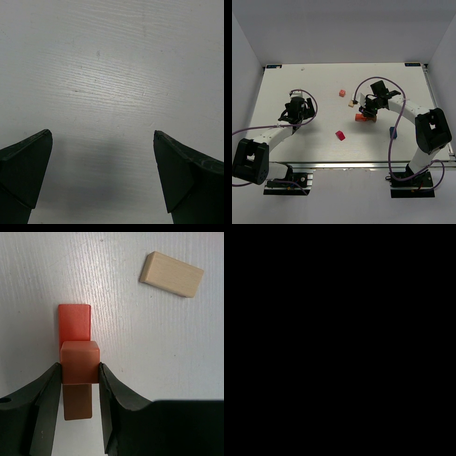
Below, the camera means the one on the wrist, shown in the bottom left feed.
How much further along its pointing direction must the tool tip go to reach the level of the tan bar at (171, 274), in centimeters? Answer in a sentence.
The axial distance from the jaws to the tan bar at (171, 274) is 9.3 cm.

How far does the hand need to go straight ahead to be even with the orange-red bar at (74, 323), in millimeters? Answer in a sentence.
The fingertips would draw even with the orange-red bar at (74, 323) after a forward move of 42 mm.

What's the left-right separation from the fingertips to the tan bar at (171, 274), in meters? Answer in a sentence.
For the fingers to line up with the tan bar at (171, 274), the hand should shift 0.090 m right.

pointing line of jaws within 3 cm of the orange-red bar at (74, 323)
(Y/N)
Y

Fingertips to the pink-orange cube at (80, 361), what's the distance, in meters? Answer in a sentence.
Distance from the claw tips to the pink-orange cube at (80, 361) is estimated at 0.008 m.

